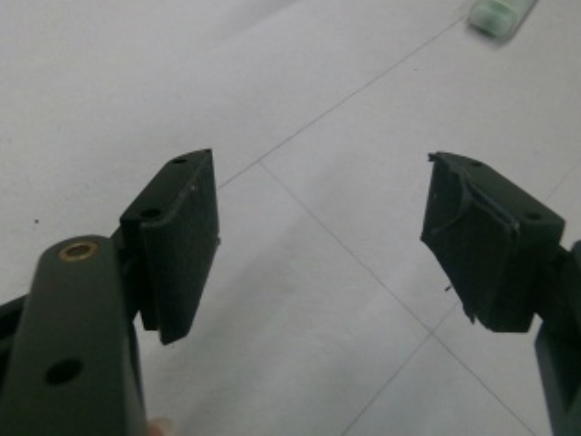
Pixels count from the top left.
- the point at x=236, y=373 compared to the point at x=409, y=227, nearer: the point at x=236, y=373
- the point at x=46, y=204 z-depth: 14.7 centimeters
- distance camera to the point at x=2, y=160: 15.3 centimeters
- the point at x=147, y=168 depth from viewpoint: 15.7 centimeters
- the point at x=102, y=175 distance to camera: 15.4 centimeters
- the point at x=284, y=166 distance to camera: 16.3 centimeters
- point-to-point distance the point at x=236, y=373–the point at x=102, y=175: 9.1 centimeters
